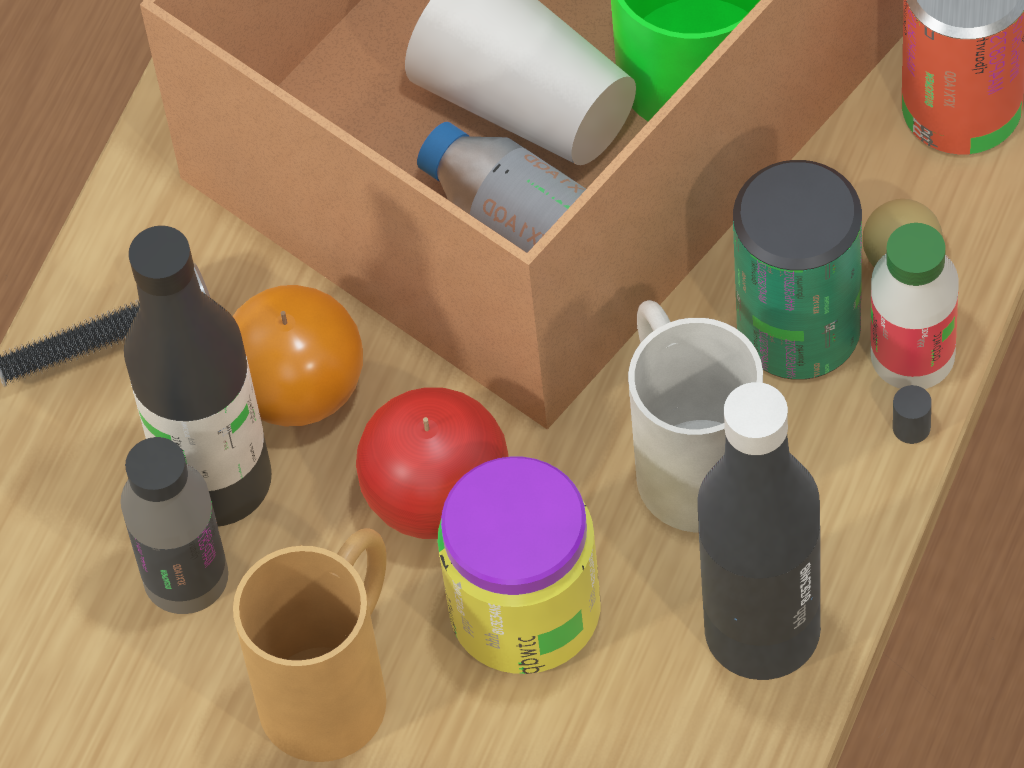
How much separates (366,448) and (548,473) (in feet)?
0.371

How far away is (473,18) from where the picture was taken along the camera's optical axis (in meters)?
2.456

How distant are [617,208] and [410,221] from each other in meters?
0.106

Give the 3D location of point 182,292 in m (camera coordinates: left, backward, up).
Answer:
(0.161, -2.228, 0.045)

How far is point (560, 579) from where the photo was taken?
2.277 metres

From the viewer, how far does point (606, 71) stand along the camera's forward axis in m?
2.447

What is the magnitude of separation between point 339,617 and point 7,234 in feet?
3.867

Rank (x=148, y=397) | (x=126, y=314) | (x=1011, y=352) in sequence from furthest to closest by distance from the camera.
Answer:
(x=1011, y=352), (x=126, y=314), (x=148, y=397)

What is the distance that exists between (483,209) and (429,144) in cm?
5.2

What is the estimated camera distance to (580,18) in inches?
100.09

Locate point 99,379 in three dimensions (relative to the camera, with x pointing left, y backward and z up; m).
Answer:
(0.221, -2.451, 0.002)

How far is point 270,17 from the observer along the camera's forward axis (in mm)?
2479

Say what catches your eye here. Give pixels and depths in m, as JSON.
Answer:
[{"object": "jar", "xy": [519, 565], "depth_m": 2.265}]

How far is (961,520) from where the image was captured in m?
3.273

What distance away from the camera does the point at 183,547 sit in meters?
2.316

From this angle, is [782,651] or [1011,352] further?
[1011,352]

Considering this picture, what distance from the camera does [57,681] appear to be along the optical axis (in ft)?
7.755
